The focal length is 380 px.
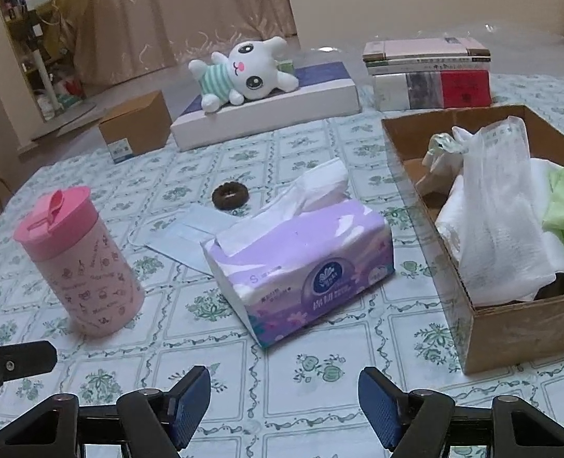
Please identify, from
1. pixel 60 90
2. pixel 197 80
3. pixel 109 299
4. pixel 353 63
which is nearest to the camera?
pixel 109 299

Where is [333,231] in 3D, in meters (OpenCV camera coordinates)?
(0.039, 0.002, 0.297)

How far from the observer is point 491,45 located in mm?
1063

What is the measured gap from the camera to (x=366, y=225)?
29.9 centimetres

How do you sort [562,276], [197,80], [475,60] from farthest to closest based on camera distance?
[197,80]
[475,60]
[562,276]

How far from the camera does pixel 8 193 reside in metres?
1.575

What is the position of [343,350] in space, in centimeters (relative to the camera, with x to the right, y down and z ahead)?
(4.6, 9.1, 28.1)

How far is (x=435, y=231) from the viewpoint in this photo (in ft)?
0.894

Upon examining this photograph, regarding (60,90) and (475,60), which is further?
(60,90)

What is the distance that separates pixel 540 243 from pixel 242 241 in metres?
0.220

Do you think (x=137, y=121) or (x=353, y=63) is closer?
(x=137, y=121)

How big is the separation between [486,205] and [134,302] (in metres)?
0.339

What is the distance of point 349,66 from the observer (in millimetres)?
1018

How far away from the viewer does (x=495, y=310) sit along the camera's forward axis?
202 millimetres

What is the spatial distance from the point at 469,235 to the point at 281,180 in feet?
1.027

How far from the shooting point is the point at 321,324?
0.305 m

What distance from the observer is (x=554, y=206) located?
0.225m

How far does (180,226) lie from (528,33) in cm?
162.1

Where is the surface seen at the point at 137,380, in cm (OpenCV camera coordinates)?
(-12.6, 12.8, 30.3)

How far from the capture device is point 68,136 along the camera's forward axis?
5.303 feet

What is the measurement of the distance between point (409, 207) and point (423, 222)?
0.064m

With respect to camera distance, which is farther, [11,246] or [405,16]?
[405,16]

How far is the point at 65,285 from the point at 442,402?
13.66 inches
